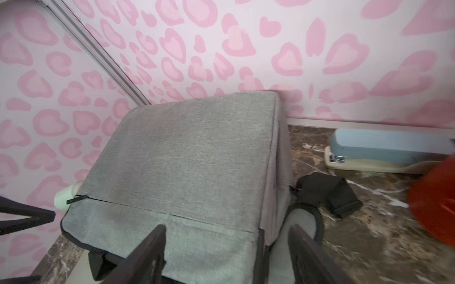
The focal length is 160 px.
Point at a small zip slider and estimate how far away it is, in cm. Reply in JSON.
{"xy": [79, 197], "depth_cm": 32.0}
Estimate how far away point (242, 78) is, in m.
0.38
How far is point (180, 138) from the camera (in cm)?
30.3
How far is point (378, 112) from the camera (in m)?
0.31
